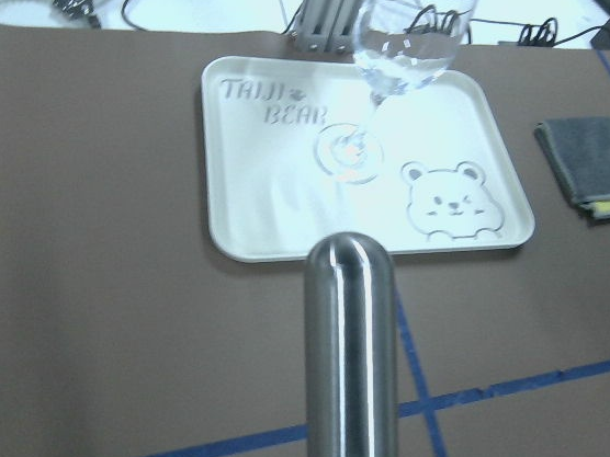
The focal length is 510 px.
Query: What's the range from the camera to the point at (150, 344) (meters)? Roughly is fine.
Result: ~0.37 m.
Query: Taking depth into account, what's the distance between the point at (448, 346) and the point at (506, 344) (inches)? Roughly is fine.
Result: ~2 in.
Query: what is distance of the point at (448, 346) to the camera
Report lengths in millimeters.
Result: ~417 mm.
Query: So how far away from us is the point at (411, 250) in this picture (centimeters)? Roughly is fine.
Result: ~45 cm.
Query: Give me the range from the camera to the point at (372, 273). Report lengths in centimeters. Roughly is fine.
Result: ~11 cm.
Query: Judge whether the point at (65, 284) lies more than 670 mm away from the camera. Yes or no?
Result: No.
